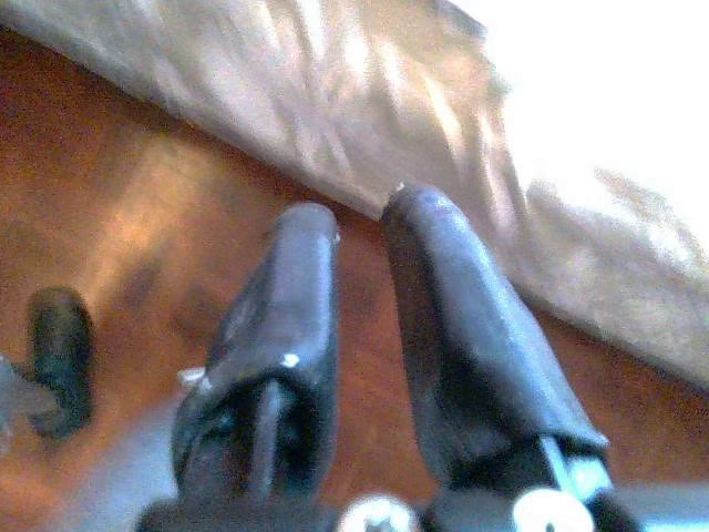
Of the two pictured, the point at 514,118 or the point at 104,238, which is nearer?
the point at 514,118

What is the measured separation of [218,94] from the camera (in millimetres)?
359

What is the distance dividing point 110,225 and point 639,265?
65.8 cm

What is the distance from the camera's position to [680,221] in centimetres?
31.2

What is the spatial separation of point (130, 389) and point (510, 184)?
1.950 feet

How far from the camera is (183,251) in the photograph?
66.0cm

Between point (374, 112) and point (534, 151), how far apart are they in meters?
0.111

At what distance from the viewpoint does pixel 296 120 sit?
34.6 cm

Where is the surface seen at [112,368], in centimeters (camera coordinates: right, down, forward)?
(-34.6, 15.4, 64.3)

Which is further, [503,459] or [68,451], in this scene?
[68,451]

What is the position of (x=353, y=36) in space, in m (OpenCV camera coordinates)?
(0.002, -0.139, 0.271)

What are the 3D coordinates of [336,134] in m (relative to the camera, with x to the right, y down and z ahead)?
(-0.011, -0.098, 0.339)

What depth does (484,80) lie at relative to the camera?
10.82 inches

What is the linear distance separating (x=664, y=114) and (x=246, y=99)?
296 mm

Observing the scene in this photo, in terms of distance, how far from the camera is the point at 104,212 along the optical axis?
2.122 feet

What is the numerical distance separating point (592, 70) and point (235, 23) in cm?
22.9

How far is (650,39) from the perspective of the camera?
28.0cm

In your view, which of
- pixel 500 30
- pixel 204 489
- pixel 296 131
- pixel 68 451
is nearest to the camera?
pixel 204 489

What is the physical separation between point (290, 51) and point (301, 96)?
1.41 inches

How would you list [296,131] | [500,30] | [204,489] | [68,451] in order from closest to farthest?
[204,489] → [500,30] → [296,131] → [68,451]

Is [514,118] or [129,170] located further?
[129,170]

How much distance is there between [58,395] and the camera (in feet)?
1.841

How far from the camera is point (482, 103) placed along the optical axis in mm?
282
